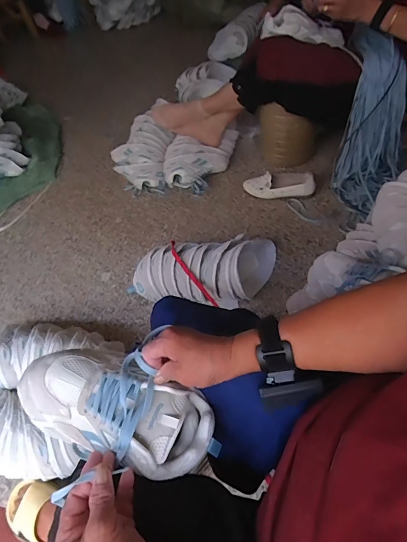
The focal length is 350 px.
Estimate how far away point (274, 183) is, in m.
1.22
